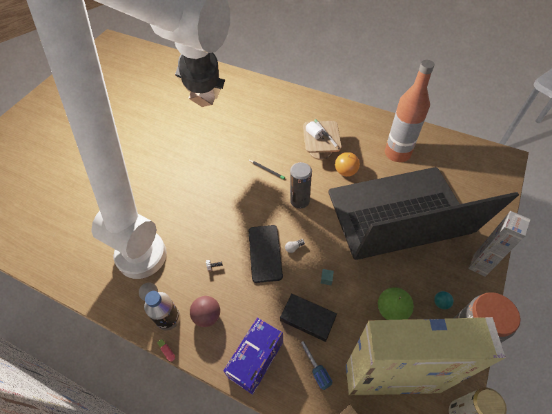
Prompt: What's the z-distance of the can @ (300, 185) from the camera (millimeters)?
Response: approximately 965 millimeters

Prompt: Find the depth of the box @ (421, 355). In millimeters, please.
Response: approximately 557 millimeters

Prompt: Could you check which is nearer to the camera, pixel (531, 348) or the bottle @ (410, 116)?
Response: the bottle @ (410, 116)

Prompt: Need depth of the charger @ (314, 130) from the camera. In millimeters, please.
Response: approximately 1083 millimeters

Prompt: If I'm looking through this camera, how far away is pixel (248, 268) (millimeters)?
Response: approximately 962 millimeters

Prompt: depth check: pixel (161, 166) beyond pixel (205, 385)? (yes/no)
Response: no

